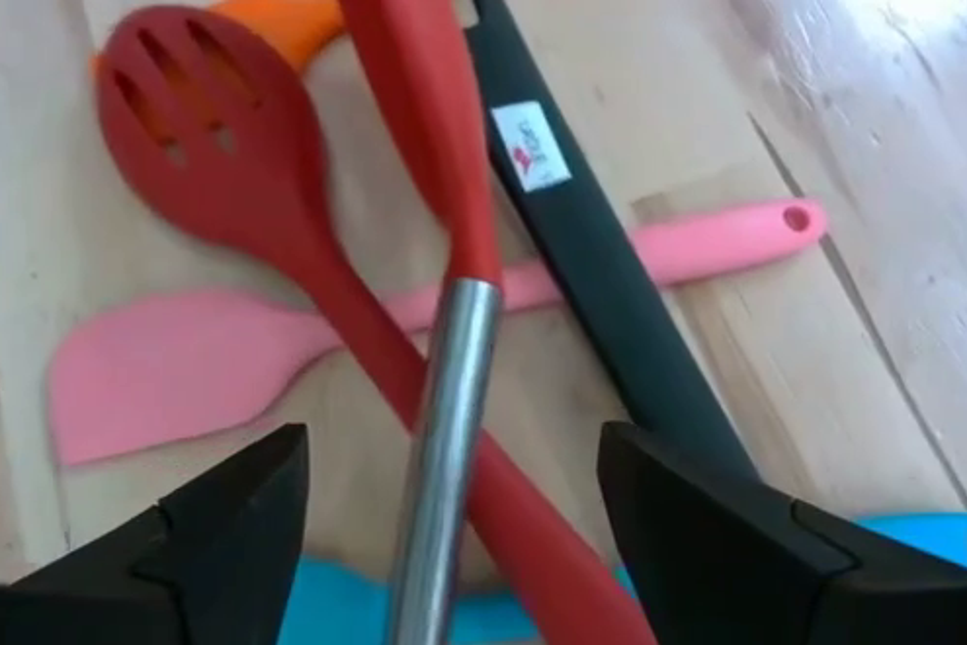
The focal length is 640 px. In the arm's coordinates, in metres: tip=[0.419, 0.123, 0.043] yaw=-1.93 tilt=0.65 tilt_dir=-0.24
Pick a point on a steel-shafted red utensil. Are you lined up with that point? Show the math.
Steel-shafted red utensil: at (442, 391)
Going straight down, the gripper lands at: (471, 465)
Gap right in the picture: about -0.005 m
Gap up in the picture: about 0.014 m
Picture right, in the arm's axes = (cos(yaw), sin(yaw)) = (cos(-1.93), sin(-1.93)) = (-0.352, -0.936)
Picture up, in the arm's axes = (-sin(yaw), cos(yaw)) = (0.936, -0.352)
Move = gap right * picture right + gap up * picture up = -0.005 * (-0.352, -0.936) + 0.014 * (0.936, -0.352) = (0.015, 0.000) m
New position = tip + move = (0.419, 0.123) + (0.015, 0.000) = (0.434, 0.123) m
Distance to move = sqrt(0.015^2 + 0.000^2) = 0.015 m
Lined up (within 0.02 m)? 0.015 < 0.02, so yes
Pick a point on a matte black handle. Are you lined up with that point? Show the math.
Matte black handle: at (608, 294)
Going straight down, the gripper lands at: (471, 465)
Gap right in the picture: about 0.034 m
Gap up in the picture: about 0.043 m
Picture right, in the arm's axes = (cos(yaw), sin(yaw)) = (cos(-1.93), sin(-1.93)) = (-0.352, -0.936)
Picture up, in the arm's axes = (-sin(yaw), cos(yaw)) = (0.936, -0.352)
Move = gap right * picture right + gap up * picture up = 0.034 * (-0.352, -0.936) + 0.043 * (0.936, -0.352) = (0.028, -0.047) m
New position = tip + move = (0.419, 0.123) + (0.028, -0.047) = (0.447, 0.076) m
Distance to move = sqrt(0.028^2 + (-0.047)^2) = 0.055 m
Lined up (within 0.02 m)? 0.055 >= 0.02, so no
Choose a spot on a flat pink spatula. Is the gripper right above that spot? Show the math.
Flat pink spatula: at (178, 372)
Going straight down, the gripper lands at: (471, 465)
Gap right in the picture: about -0.074 m
Gap up in the picture: about 0.026 m
Picture right, in the arm's axes = (cos(yaw), sin(yaw)) = (cos(-1.93), sin(-1.93)) = (-0.352, -0.936)
Picture up, in the arm's axes = (-sin(yaw), cos(yaw)) = (0.936, -0.352)
Move = gap right * picture right + gap up * picture up = -0.074 * (-0.352, -0.936) + 0.026 * (0.936, -0.352) = (0.050, 0.060) m
New position = tip + move = (0.419, 0.123) + (0.050, 0.060) = (0.469, 0.183) m
Distance to move = sqrt(0.050^2 + 0.060^2) = 0.078 m
Lined up (within 0.02 m)? 0.078 >= 0.02, so no
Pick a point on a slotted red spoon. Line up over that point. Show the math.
Slotted red spoon: at (227, 145)
Going straight down, the gripper lands at: (471, 465)
Gap right in the picture: about -0.062 m
Gap up in the picture: about 0.085 m
Picture right, in the arm's axes = (cos(yaw), sin(yaw)) = (cos(-1.93), sin(-1.93)) = (-0.352, -0.936)
Picture up, in the arm's axes = (-sin(yaw), cos(yaw)) = (0.936, -0.352)
Move = gap right * picture right + gap up * picture up = -0.062 * (-0.352, -0.936) + 0.085 * (0.936, -0.352) = (0.101, 0.028) m
New position = tip + move = (0.419, 0.123) + (0.101, 0.028) = (0.520, 0.151) m
Distance to move = sqrt(0.101^2 + 0.028^2) = 0.105 m
Already lined up (within 0.02 m)? 0.105 >= 0.02, so no
